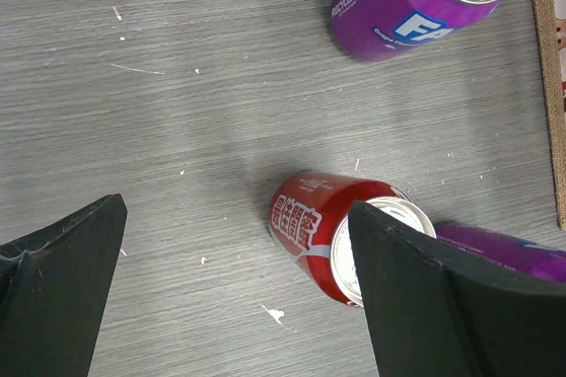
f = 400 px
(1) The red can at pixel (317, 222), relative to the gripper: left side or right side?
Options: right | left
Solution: right
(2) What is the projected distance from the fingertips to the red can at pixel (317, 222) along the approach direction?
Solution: 17 mm
